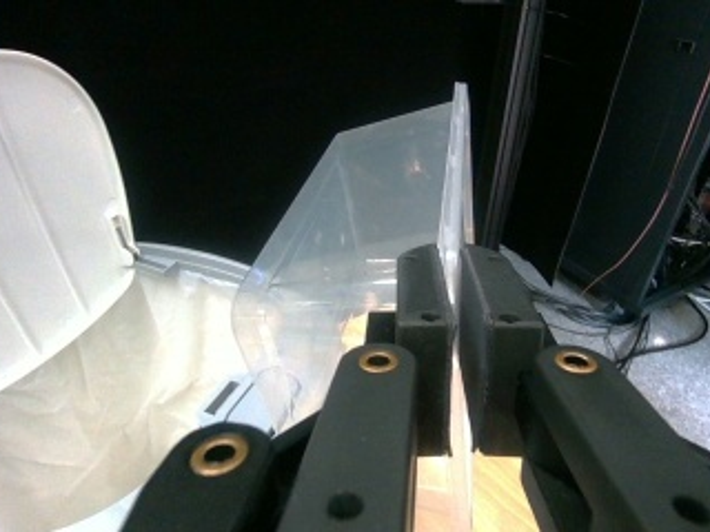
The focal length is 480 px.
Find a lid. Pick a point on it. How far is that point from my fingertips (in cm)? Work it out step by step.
Where the fingertips would meet: pixel (438, 302), depth: about 11.2 cm
Lid: pixel (29, 222), depth: about 24.6 cm
Forward = object depth - fingertip depth = 24.6 - 11.2 = 13.4 cm
Right of the fingertips: about -19.9 cm
Down from the fingertips: about -3.1 cm
Total distance = sqrt(forward^2 + right^2 + down^2) = sqrt(13.4^2 + (-19.9)^2 + (-3.1)^2) = 24.2 cm
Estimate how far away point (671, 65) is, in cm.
124.5
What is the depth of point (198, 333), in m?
0.34
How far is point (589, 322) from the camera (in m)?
1.67
